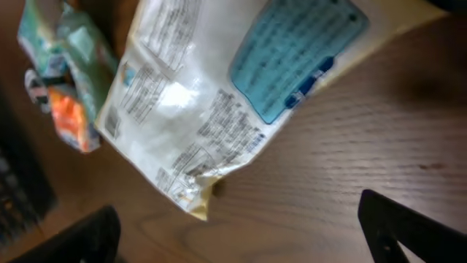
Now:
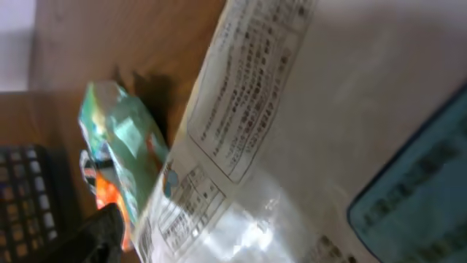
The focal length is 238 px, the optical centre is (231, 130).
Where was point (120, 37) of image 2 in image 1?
out of view
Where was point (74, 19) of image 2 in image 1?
out of view
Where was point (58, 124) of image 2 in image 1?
out of view
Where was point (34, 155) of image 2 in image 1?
out of view
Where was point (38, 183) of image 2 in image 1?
out of view
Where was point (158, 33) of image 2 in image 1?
out of view
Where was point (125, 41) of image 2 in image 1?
out of view
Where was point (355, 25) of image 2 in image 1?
out of view
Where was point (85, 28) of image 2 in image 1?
out of view
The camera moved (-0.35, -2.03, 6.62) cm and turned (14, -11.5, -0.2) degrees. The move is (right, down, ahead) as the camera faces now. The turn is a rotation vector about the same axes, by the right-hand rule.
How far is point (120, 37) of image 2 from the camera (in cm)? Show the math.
Match in image 1: out of view, so can't triangulate
Estimated depth ≈ 20.1 cm
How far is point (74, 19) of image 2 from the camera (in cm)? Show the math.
Match in image 1: out of view, so can't triangulate
Estimated depth ≈ 27.2 cm
